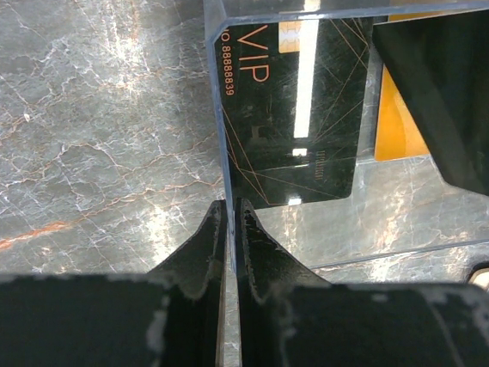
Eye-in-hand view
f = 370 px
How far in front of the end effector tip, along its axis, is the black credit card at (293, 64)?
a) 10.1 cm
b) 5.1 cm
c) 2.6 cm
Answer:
c)
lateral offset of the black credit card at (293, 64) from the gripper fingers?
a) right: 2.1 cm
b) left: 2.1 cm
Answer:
a)
